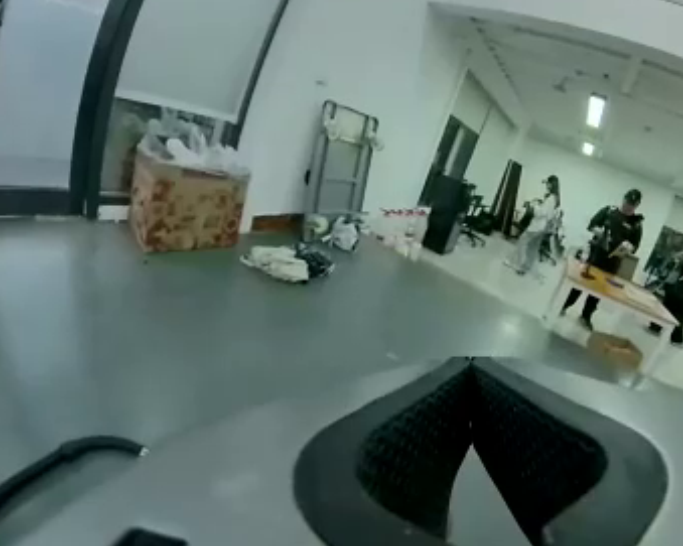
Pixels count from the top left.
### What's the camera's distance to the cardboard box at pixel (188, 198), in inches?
66.9 in

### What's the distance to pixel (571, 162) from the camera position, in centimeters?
420.0 cm

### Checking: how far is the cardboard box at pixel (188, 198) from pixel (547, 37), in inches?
130.8 in

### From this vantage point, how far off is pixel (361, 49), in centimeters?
204.3 cm

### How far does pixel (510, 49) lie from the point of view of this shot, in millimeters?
2609 mm

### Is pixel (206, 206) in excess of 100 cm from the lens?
yep

